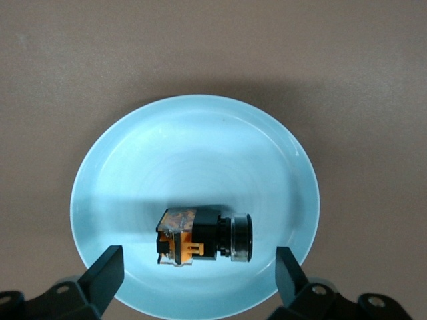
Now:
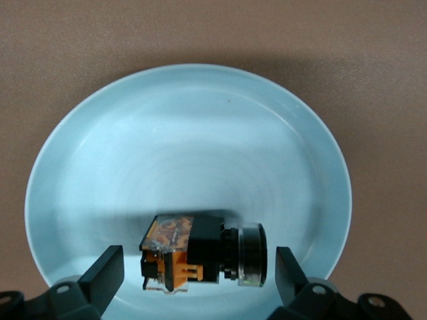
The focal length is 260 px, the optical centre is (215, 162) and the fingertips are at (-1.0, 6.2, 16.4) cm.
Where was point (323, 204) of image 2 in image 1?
[298, 200]
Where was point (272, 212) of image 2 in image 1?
[258, 206]
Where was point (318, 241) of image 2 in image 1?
[296, 230]
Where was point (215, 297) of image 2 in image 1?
[214, 270]
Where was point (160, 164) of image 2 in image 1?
[171, 168]
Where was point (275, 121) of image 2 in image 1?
[259, 135]
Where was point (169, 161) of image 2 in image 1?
[177, 166]
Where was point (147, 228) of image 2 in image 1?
[161, 217]
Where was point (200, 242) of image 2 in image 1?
[201, 226]
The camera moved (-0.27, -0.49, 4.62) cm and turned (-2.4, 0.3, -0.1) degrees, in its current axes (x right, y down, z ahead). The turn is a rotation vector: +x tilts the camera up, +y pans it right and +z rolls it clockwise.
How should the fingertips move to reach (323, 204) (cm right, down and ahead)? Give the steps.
Same point in image 1: (298, 200)
Lens distortion: small
Corrected for the turn = (298, 200) rotated by (2.4, -0.3, 0.1) degrees = (296, 189)
Parallax in x = 296 - 323 = -27 px
Pixels from centre = 296 - 215 = 81 px
Depth = (focal length * move right - pixels from centre * move ahead) / parallax = (260 * (-0.27) - 81 * 4.62) / (-27) = (-70.2 - 374.22) / (-27) = -444.42 / (-27) = 16.5 cm
Right of the camera = (x - centre x) * depth / focal length = (323 - 215) * 16.5 / 260 = 6.9 cm
Down from the camera = (y - centre y) * depth / focal length = (204 - 162) * 16.5 / 260 = 2.7 cm
From the fingertips = (right, down, depth) - fingertips = (6.9, 2.7, 16.5) - (-1.0, 6.2, 16.4) = (7.9, -3.5, 0.1) cm
Would closing now pinch that exact spot? no
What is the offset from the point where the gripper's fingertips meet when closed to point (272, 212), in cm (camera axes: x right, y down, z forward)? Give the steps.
Same point in image 1: (258, 206)
Lens distortion: small
Corrected for the turn = (258, 206) rotated by (2.4, -0.3, 0.1) degrees = (256, 195)
Parallax in y = 195 - 212 = -17 px
Pixels from centre = 195 - 162 = 33 px
Depth = (focal length * move down - pixels from centre * move ahead) / parallax = (260 * (-0.49) - 33 * 4.62) / (-17) = (-127.4 - 152.46) / (-17) = -279.86 / (-17) = 16.5 cm
Right of the camera = (x - centre x) * depth / focal length = (272 - 215) * 16.5 / 260 = 3.6 cm
Down from the camera = (y - centre y) * depth / focal length = (212 - 162) * 16.5 / 260 = 3.2 cm
From the fingertips = (right, down, depth) - fingertips = (3.6, 3.2, 16.5) - (-1.0, 6.2, 16.4) = (4.6, -3.0, 0.1) cm
Would closing now pinch that exact spot? no
